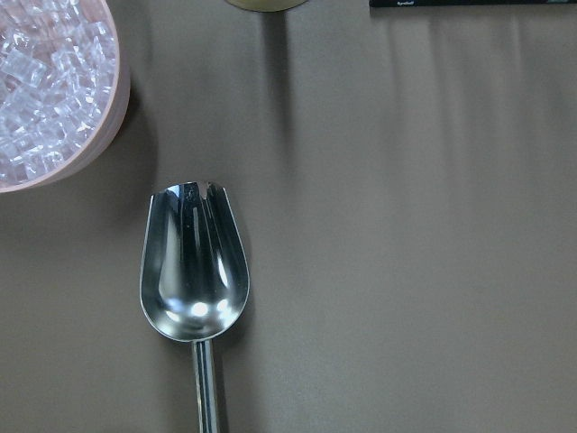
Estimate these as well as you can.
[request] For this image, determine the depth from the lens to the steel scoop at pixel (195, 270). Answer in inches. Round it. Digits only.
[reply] 15
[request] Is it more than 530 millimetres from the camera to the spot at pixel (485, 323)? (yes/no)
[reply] no
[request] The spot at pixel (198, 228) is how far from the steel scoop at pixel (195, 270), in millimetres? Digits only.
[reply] 39
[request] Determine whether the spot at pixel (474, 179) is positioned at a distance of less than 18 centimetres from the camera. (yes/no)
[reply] no
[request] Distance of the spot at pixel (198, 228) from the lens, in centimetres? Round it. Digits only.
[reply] 39
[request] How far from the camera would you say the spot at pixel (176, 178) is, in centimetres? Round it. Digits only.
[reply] 41
